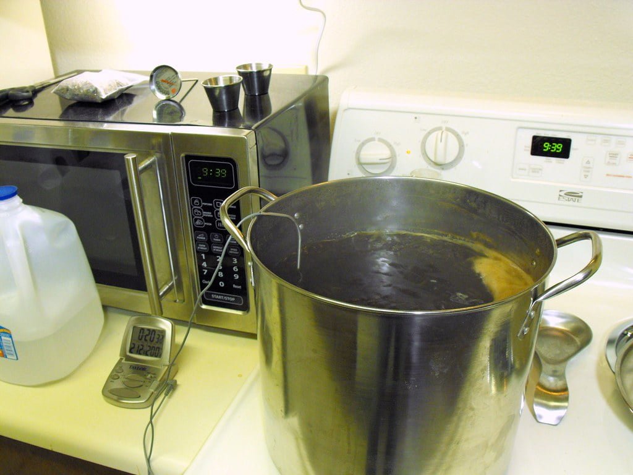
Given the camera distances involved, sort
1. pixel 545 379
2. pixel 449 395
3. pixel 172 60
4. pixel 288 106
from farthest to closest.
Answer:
pixel 172 60 → pixel 288 106 → pixel 545 379 → pixel 449 395

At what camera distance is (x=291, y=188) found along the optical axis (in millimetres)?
875

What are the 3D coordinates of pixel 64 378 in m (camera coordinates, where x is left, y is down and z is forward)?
(0.37, 0.21, 0.79)

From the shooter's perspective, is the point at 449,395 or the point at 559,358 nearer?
the point at 449,395

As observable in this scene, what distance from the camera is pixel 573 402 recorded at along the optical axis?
2.23 ft

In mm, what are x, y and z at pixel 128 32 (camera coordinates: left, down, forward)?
(415, -451, 1167)

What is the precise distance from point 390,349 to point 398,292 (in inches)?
5.9

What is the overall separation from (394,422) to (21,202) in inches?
23.4

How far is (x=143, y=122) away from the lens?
30.0 inches

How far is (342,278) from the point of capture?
23.7 inches

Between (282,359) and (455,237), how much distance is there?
0.30 m

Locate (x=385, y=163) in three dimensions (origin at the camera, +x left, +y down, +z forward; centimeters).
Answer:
(-12, -13, 91)

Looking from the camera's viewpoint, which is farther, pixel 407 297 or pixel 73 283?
pixel 73 283

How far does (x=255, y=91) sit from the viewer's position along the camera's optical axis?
0.87m

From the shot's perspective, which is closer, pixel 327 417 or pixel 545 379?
pixel 327 417

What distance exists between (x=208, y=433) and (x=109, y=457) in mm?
124

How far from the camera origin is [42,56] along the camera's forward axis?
1136mm

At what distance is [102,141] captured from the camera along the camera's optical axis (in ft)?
2.51

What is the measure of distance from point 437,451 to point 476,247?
0.91 ft

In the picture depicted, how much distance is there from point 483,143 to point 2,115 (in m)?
0.77

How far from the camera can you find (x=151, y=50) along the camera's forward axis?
1.17 m

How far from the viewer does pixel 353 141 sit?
93 centimetres

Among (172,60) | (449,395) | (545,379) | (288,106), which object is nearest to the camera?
(449,395)
